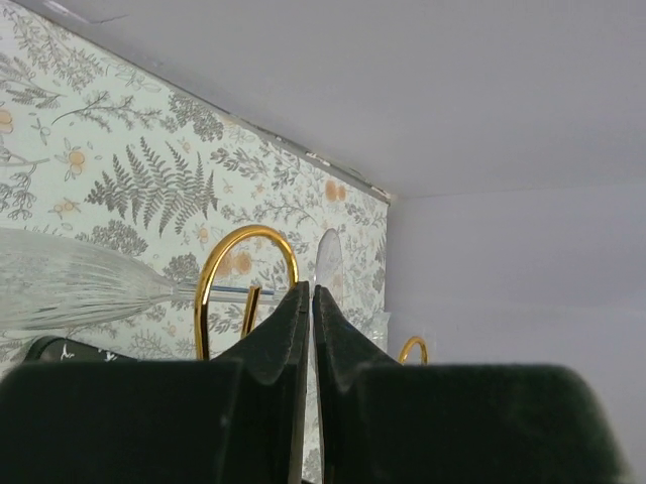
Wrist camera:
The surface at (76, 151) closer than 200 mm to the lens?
No
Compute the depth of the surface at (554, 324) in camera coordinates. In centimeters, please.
74.3 cm.
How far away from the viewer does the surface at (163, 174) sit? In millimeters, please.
418 mm, roughly.
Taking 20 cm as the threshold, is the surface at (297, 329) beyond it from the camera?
No
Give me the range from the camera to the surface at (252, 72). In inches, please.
Maybe 17.1 in.
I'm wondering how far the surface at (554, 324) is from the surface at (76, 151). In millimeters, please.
The distance is about 808 mm.
